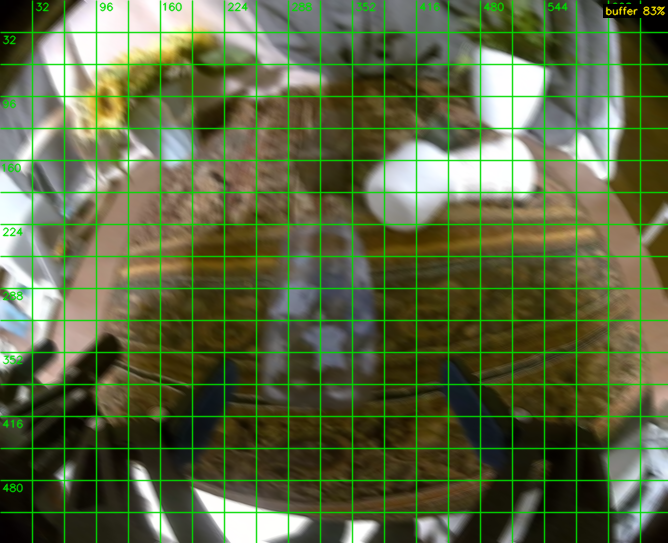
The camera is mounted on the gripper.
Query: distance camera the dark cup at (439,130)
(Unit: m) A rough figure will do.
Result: About 0.24 meters.
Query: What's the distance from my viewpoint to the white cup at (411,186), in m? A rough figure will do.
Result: Roughly 0.19 meters from the viewpoint.
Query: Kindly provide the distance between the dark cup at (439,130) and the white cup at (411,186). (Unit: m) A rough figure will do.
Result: approx 0.12 meters
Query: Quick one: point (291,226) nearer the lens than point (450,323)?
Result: no
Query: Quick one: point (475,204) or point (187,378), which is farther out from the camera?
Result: That's point (475,204).
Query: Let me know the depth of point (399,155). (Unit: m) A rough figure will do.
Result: About 0.20 meters from the camera.
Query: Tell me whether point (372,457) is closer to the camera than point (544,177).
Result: yes
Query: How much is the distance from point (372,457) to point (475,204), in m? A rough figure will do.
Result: Roughly 0.26 meters.
